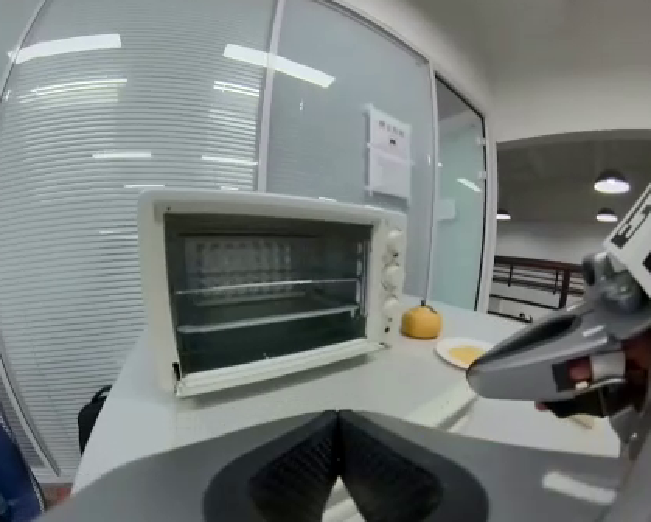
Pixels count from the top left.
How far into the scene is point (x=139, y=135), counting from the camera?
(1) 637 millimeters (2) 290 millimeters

1

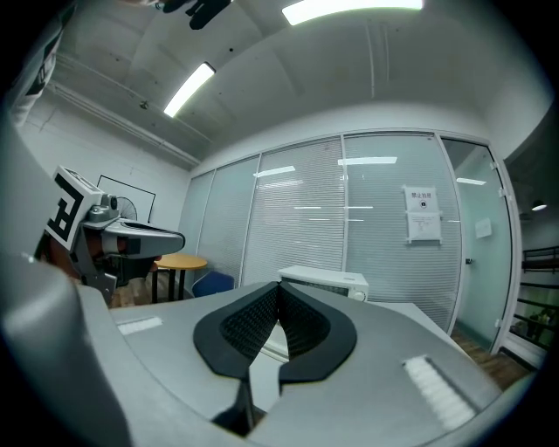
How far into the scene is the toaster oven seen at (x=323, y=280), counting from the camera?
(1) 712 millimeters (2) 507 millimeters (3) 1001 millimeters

2

